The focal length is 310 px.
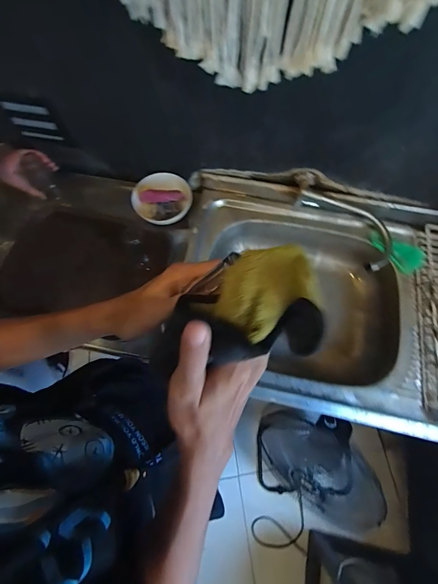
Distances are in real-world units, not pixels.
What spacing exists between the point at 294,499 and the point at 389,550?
1.070 feet

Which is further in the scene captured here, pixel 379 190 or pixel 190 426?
pixel 379 190

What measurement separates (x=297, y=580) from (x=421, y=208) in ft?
4.320

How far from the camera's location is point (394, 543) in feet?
3.878

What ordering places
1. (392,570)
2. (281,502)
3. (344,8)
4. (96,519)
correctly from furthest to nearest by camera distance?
(281,502)
(392,570)
(344,8)
(96,519)

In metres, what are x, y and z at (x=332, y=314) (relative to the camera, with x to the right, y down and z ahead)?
(0.319, 0.056, 0.890)

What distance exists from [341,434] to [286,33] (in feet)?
3.441

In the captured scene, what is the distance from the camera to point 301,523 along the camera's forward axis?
1.272m

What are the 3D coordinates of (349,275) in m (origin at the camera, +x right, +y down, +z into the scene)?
(0.357, -0.053, 0.851)

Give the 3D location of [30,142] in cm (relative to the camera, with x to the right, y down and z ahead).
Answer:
(-49.1, -39.6, 77.4)

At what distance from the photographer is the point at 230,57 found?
41.9 centimetres

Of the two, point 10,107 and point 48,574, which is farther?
point 10,107

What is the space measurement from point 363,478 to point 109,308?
1058mm

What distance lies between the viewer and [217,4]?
35.5cm

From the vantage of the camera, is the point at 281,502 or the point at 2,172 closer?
the point at 2,172

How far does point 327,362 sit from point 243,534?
0.883m

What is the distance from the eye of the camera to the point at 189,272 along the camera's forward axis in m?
0.290

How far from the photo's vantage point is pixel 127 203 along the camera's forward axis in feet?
2.754

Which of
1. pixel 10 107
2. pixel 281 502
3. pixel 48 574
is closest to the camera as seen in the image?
pixel 48 574

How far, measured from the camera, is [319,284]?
0.906 metres

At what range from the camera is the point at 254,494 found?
132.9 cm

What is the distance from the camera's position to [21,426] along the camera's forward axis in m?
0.350

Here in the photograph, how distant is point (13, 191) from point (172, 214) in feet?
1.810
